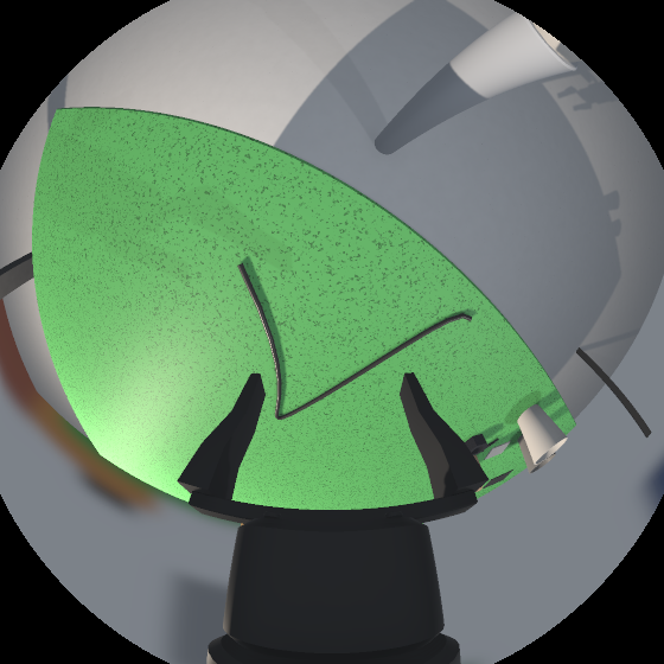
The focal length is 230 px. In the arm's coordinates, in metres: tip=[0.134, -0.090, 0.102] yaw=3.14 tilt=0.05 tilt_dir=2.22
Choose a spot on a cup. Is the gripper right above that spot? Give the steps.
Cup: pixel (540, 433)
Where the gripper would land: (329, 316)
Error right in the image ≈ 0.335 m
Error up in the image ≈ -0.180 m
Image right, in the arm's axes = (cos(yaw), sin(yaw)) = (cos(3.14), sin(3.14)) = (-1.000, 0.002)
Image up, in the arm's axes = (-sin(yaw), cos(yaw)) = (-0.002, -1.000)
Move = error right * image right + error up * image up = 0.335 * (-1.000, 0.002) + (-0.180) * (-0.002, -1.000) = (-0.335, 0.181) m
Target = tip + move = (0.134, -0.090) + (-0.335, 0.181) = (-0.201, 0.091) m
Distance to move = sqrt((-0.335)^2 + 0.181^2) = 0.381 m
Lined up (within 0.02 m)? 0.381 >= 0.02, so no
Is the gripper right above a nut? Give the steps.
Nut: pixel (476, 442)
Where the gripper would land: (329, 316)
Error right in the image ≈ 0.233 m
Error up in the image ≈ -0.222 m
Image right, in the arm's axes = (cos(yaw), sin(yaw)) = (cos(3.14), sin(3.14)) = (-1.000, 0.002)
Image up, in the arm's axes = (-sin(yaw), cos(yaw)) = (-0.002, -1.000)
Move = error right * image right + error up * image up = 0.233 * (-1.000, 0.002) + (-0.222) * (-0.002, -1.000) = (-0.233, 0.222) m
Target = tip + move = (0.134, -0.090) + (-0.233, 0.222) = (-0.099, 0.132) m
Distance to move = sqrt((-0.233)^2 + 0.222^2) = 0.322 m
Lined up (within 0.02 m)? 0.322 >= 0.02, so no
